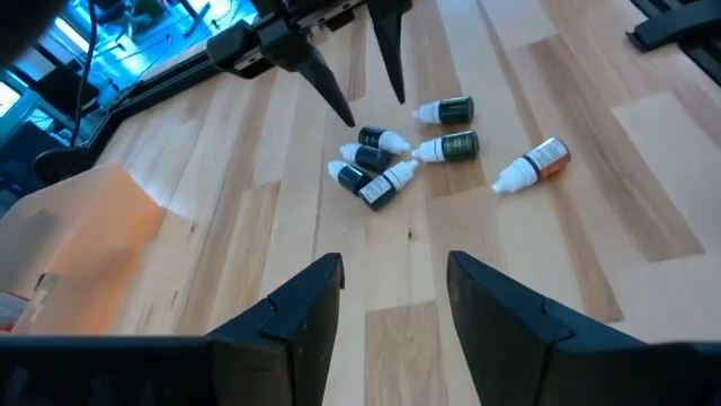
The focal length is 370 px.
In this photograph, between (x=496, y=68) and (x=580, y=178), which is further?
(x=496, y=68)

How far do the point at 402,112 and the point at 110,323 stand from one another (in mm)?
329

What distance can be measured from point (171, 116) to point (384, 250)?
1.553 feet

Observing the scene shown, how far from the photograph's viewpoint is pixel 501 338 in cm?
7.1

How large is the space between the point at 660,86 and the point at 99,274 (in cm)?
46.8

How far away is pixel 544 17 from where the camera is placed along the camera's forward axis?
0.321 metres

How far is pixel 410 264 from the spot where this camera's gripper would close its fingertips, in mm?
128

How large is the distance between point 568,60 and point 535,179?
0.408 feet

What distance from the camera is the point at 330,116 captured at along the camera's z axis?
375mm

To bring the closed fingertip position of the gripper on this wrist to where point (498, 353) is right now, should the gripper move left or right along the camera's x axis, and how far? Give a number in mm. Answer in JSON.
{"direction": "right", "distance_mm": 17}

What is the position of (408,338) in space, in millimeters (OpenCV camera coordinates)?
(26, 75, 208)

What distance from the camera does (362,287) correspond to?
241 mm

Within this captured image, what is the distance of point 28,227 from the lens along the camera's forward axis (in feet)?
1.442

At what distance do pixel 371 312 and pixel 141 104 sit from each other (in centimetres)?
62.1

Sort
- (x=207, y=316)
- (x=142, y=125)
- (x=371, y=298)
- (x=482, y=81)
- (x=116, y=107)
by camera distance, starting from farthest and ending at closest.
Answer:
(x=116, y=107) > (x=142, y=125) > (x=482, y=81) > (x=207, y=316) > (x=371, y=298)

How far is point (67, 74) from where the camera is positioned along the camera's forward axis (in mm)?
3341

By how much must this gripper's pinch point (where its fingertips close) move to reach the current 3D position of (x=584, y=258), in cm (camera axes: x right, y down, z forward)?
(10.7, 0.9, 8.3)

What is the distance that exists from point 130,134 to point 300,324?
2.194 feet

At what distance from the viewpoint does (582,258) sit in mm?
192

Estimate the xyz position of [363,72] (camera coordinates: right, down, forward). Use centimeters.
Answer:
(0.1, -14.6, 39.8)

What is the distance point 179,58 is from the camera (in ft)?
2.283

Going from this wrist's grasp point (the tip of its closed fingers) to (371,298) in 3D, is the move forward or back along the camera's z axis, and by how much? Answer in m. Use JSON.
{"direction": "forward", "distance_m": 0.124}

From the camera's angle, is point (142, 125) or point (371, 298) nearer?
point (371, 298)

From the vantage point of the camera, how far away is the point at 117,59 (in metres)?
4.179

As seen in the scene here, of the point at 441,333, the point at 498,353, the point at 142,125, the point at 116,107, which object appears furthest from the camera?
the point at 116,107

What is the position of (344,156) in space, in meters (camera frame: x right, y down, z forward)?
(-0.016, -0.043, 0.316)
